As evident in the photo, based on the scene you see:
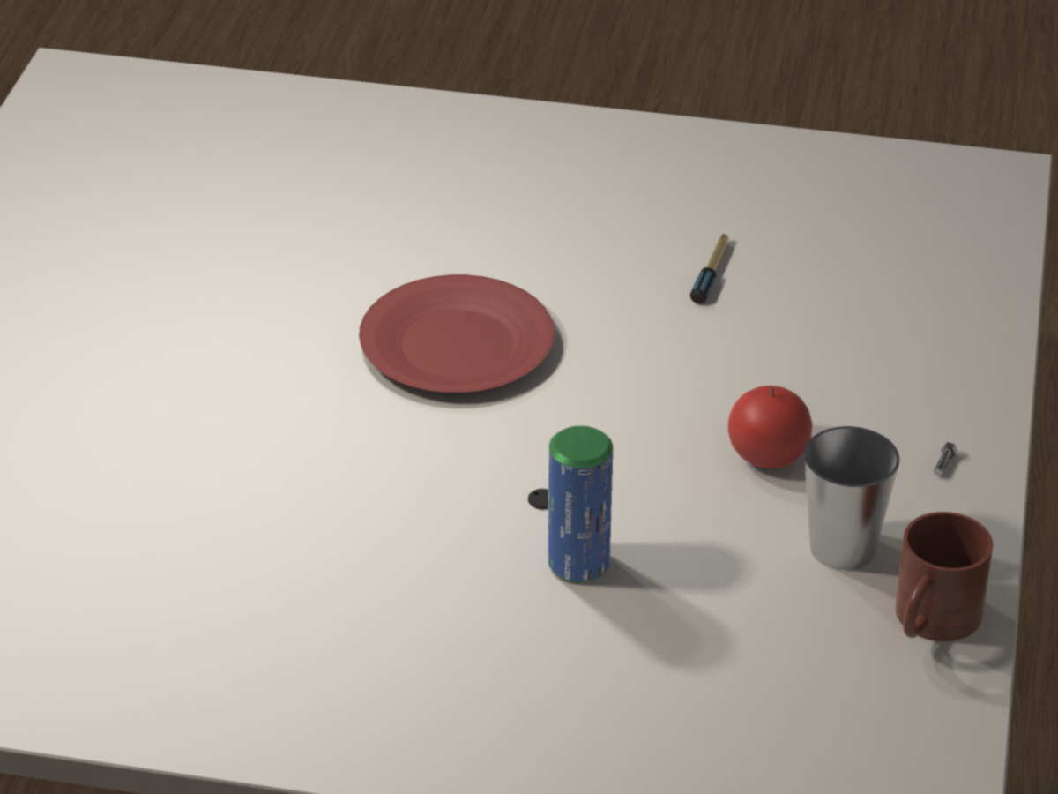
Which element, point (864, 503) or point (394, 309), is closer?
point (864, 503)

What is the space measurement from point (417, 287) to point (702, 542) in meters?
0.43

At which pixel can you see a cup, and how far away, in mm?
[848, 493], 2211 mm

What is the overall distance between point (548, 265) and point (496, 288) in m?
0.08

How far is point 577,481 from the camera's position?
219.1 centimetres

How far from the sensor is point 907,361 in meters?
2.51

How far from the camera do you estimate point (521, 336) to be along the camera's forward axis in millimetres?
2521

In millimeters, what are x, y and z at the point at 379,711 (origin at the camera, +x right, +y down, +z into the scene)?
(-120, 252, 2145)

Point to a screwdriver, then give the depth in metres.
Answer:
(708,273), 2.584 metres

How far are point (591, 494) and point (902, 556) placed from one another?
0.26m

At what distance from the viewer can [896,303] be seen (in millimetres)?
2576

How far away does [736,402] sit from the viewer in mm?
2369

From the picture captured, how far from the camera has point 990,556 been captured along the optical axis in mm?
2179

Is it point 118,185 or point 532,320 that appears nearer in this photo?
point 532,320

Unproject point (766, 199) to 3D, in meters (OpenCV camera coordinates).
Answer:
(0.241, -0.200, 2.715)

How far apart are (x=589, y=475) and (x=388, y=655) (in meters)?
0.22

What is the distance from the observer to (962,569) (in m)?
2.16

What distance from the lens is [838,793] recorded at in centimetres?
207.6

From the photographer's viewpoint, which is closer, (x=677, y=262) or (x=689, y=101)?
(x=677, y=262)
